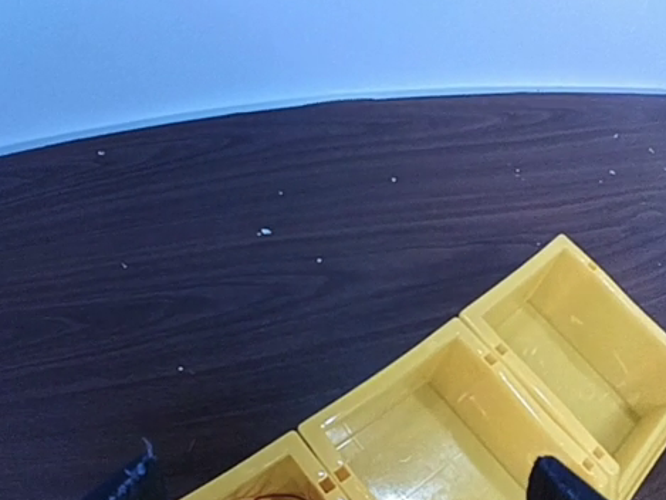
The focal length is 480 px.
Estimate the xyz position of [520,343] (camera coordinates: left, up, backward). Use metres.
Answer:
(-0.151, -0.076, -0.362)

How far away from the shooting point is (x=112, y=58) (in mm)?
447

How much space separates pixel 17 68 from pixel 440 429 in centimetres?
53.6

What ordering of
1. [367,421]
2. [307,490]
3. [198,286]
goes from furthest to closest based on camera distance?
[198,286] > [367,421] > [307,490]

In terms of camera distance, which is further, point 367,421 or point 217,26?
point 217,26

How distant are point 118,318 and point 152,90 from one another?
273 mm

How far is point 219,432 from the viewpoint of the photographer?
30.8 centimetres

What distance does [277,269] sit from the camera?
393 millimetres

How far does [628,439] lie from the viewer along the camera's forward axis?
11.91 inches

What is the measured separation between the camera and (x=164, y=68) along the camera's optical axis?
1.555ft

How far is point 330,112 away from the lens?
52.4 centimetres

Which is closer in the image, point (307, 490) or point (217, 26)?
point (307, 490)

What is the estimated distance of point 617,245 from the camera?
0.435 m

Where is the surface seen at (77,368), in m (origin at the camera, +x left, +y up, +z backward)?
(0.196, -0.092, -0.324)

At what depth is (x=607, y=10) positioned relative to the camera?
53.6 centimetres

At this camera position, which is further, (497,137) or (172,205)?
(497,137)

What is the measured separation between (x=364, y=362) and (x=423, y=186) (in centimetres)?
19.7

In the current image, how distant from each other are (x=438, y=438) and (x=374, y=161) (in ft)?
0.921

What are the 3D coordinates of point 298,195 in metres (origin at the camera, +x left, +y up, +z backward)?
(0.032, 0.051, -0.445)

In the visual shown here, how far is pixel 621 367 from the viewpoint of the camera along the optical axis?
32.1cm

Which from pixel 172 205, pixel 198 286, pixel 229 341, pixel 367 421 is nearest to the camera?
pixel 367 421

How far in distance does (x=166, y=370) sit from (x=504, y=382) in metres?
0.235

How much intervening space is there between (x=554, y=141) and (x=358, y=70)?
0.830 feet
